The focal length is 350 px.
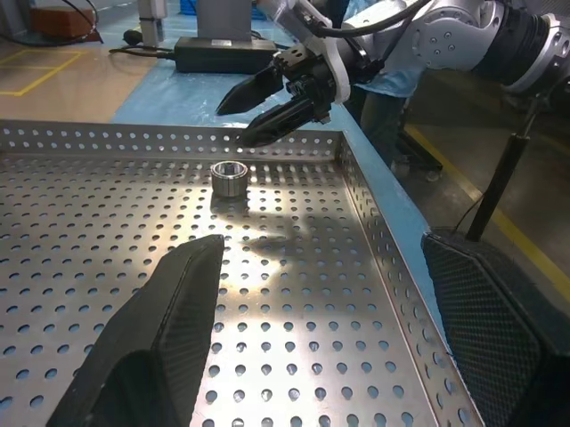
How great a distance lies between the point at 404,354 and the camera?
0.666 feet

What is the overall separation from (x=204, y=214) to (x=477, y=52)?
10.73 inches

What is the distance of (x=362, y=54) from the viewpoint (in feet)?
0.959

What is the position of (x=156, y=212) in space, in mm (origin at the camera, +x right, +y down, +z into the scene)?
(-116, -4, 310)

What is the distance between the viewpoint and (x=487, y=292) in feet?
0.236

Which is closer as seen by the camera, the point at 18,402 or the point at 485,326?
the point at 485,326

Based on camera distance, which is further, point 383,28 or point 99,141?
point 99,141

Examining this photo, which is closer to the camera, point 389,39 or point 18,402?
point 18,402

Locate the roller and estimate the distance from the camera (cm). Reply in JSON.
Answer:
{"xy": [229, 179], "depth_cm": 32.5}

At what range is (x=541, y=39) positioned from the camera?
11.21 inches

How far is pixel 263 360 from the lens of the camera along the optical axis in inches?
7.78

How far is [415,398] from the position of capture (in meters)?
0.183

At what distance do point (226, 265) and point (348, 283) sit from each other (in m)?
0.090

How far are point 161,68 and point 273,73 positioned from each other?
44.5cm

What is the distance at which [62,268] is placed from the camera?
247 millimetres

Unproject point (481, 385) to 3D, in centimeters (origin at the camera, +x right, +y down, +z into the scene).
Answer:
(4.1, 3.6, 7.4)

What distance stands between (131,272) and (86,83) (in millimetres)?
485

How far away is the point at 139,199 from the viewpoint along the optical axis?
0.324 meters
